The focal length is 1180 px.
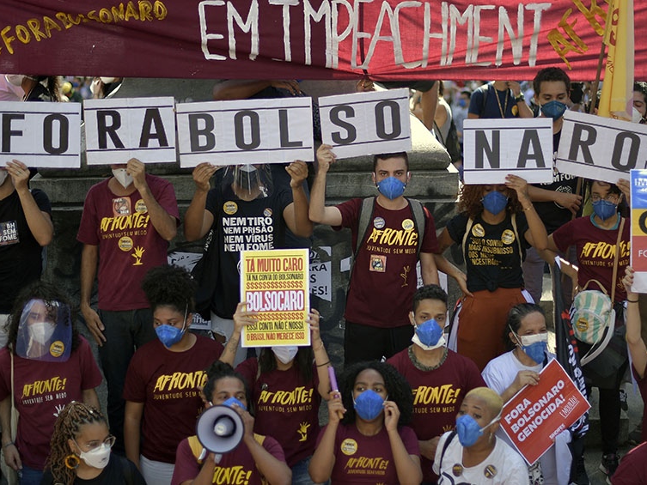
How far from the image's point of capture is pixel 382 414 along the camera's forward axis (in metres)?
6.08

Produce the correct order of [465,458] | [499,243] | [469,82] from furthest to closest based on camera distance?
[469,82], [499,243], [465,458]

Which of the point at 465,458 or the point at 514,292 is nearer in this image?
the point at 465,458

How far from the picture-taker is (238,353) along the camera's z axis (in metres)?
7.24

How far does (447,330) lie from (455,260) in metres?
0.82

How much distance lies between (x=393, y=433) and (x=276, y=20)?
3.03 metres

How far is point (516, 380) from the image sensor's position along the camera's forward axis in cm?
643

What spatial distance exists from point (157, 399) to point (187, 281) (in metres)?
0.68

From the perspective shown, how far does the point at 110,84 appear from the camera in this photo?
425 inches

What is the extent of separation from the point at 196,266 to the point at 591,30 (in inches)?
119

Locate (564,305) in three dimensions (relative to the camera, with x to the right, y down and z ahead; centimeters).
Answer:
(152, 40, 745)

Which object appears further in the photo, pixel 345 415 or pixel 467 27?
pixel 467 27

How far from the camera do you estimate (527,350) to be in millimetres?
6602

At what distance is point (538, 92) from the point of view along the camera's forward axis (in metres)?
7.74

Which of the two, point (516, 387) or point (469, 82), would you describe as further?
point (469, 82)

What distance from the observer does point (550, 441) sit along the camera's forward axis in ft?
20.6

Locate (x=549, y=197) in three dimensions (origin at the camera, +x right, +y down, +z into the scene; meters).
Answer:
(1.53, -0.31, 7.93)

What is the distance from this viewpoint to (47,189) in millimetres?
8459

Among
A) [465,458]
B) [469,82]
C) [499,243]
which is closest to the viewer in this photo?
[465,458]

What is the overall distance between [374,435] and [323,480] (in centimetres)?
35

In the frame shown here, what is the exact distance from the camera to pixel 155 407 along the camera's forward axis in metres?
6.54

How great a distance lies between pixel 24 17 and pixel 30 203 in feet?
4.27

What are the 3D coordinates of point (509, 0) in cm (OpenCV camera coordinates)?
(123, -160, 775)
